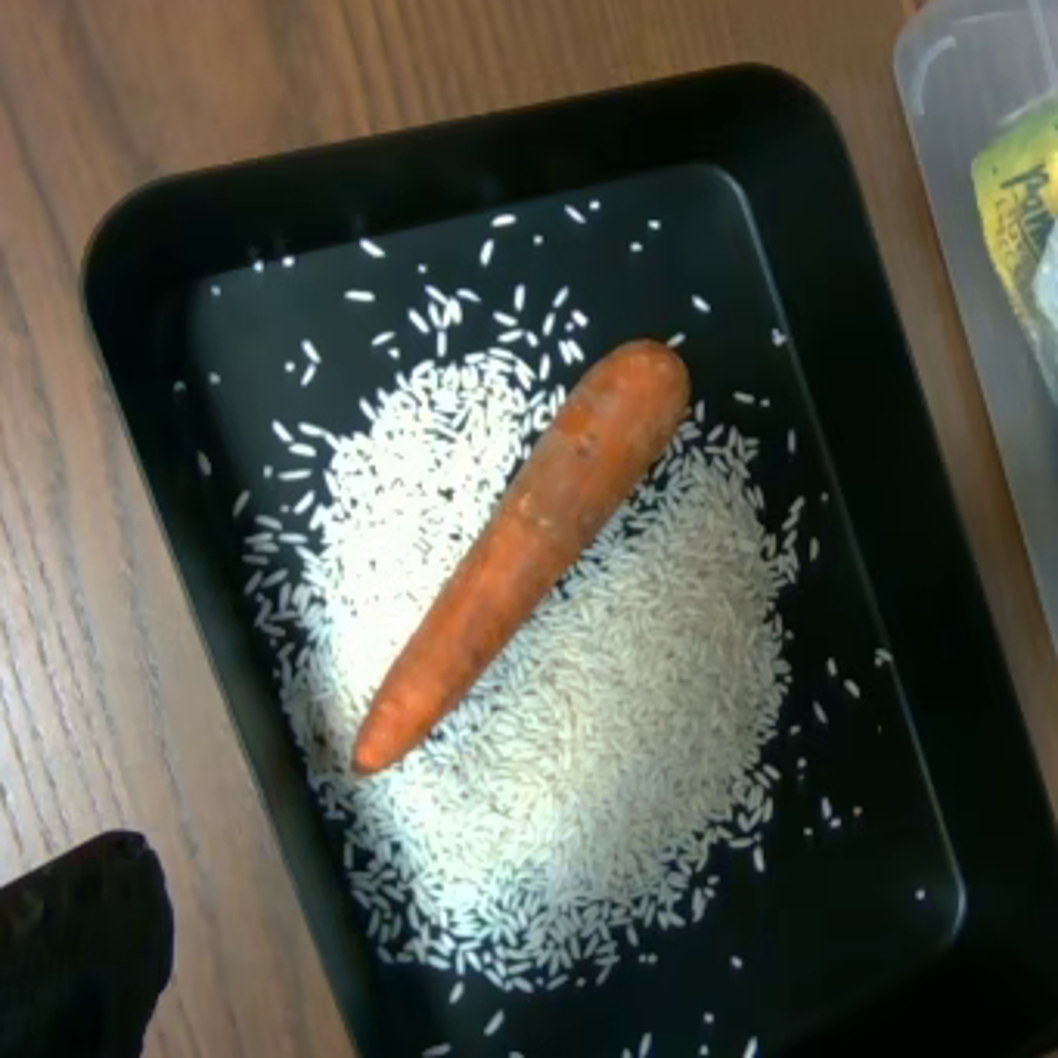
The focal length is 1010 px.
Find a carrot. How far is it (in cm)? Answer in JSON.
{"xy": [600, 448], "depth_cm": 25.0}
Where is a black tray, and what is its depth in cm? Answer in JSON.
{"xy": [888, 975], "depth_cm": 30.1}
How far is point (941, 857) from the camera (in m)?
0.310
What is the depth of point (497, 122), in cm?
24.3
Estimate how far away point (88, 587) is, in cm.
23.7
